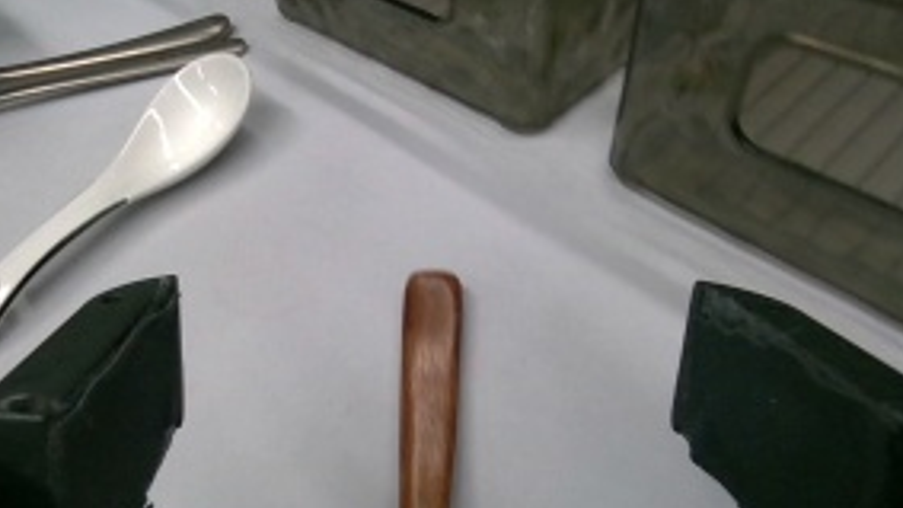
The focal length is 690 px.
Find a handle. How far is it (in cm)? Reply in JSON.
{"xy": [432, 301], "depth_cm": 18.5}
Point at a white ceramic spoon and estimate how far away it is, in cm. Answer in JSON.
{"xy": [183, 132], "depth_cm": 24.3}
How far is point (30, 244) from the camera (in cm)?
21.7
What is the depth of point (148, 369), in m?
0.082
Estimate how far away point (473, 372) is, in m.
0.177
